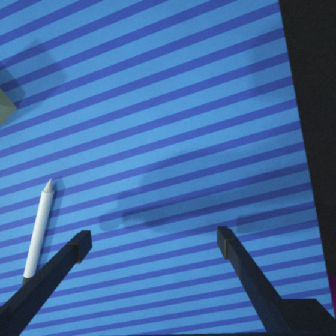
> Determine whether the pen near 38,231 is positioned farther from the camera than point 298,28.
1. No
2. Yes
1.
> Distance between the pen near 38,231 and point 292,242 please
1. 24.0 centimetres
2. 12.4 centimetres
1.
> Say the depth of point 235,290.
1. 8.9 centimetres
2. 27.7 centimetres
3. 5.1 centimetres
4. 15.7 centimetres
4.
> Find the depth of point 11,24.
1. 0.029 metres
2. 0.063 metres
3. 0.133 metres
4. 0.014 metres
3.
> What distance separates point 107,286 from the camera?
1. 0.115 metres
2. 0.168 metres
2.
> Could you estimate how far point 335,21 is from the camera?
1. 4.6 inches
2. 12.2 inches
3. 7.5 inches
2.
